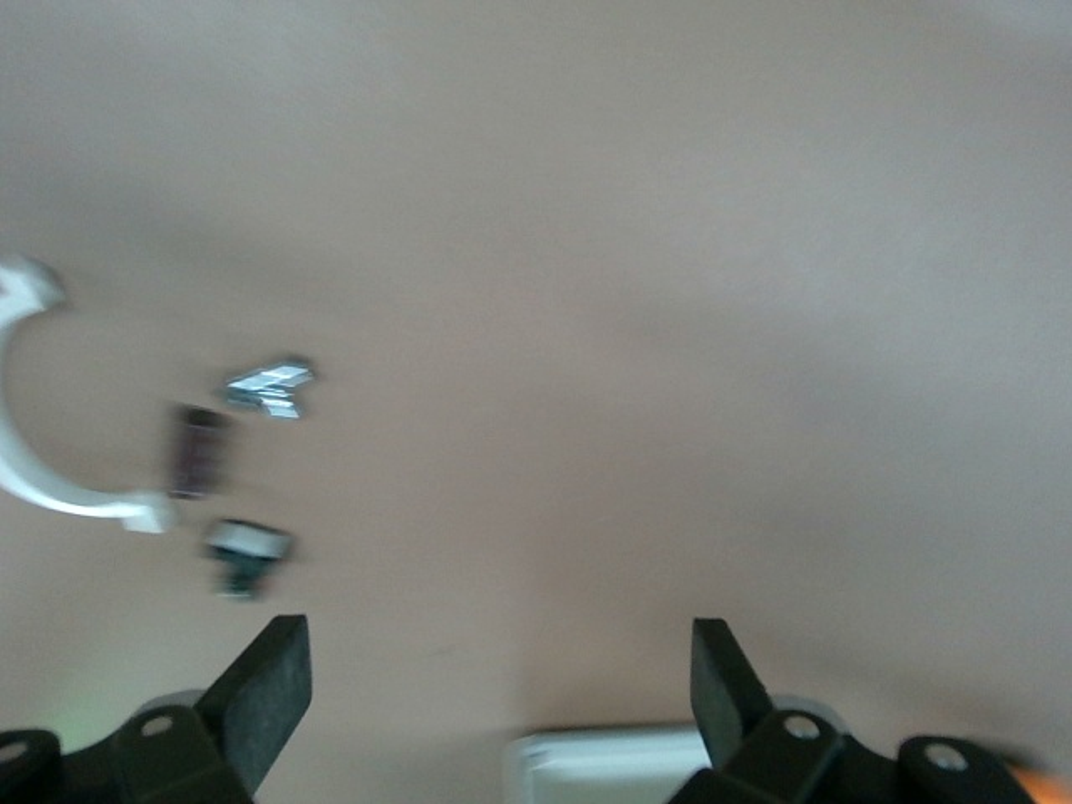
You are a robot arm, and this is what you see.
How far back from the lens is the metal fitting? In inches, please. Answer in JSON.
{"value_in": 17.4}

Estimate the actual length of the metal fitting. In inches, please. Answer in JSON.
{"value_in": 2.0}

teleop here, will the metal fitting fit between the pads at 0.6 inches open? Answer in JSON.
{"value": false}

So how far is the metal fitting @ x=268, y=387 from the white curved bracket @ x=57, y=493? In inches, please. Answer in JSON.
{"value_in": 7.3}

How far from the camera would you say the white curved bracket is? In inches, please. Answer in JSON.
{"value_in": 18.4}

